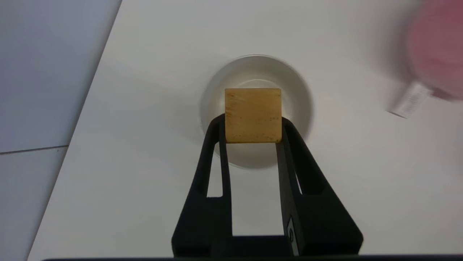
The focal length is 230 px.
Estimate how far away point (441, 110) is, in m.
0.26
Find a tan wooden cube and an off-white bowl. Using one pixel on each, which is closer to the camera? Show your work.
Tan wooden cube: pixel (253, 114), depth ≈ 11.2 cm
Off-white bowl: pixel (302, 94), depth ≈ 23.7 cm
Comparison: 11.2 < 23.7
Closer: tan wooden cube
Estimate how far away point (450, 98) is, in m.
0.26
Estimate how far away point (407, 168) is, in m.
0.27
